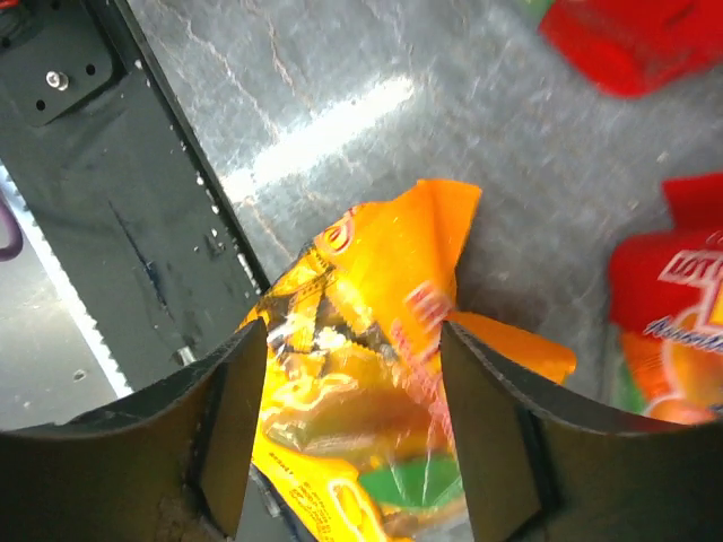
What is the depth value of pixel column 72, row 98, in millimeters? The depth is 257mm.
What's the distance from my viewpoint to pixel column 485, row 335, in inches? Close to 7.3in.
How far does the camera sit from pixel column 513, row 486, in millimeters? The camera is 82mm from pixel column 513, row 486.
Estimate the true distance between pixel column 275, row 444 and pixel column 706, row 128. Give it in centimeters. About 25.6cm.
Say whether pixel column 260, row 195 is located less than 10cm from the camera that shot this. nope
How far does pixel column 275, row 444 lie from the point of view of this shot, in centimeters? Depth: 20.2cm.
